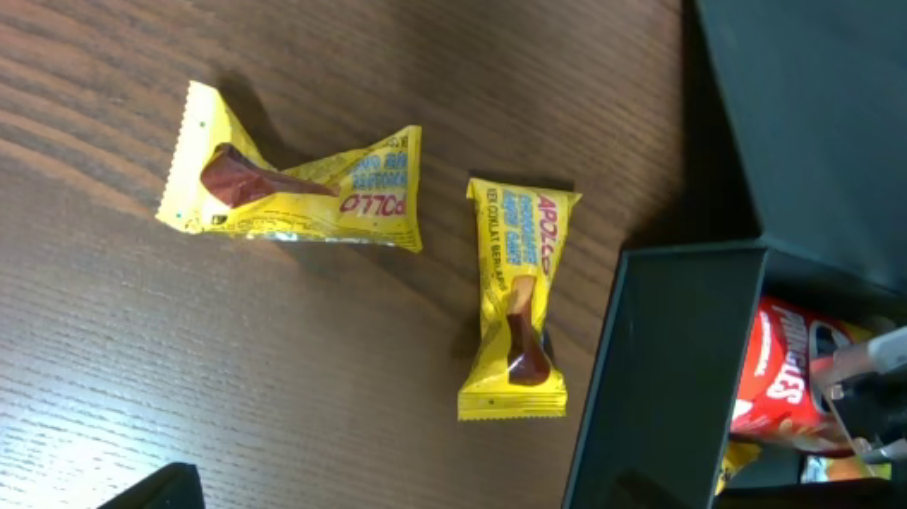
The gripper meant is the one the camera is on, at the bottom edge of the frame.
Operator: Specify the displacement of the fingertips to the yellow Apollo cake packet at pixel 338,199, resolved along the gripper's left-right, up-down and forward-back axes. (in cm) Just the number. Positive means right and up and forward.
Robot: -2.2, 1.3, 13.4
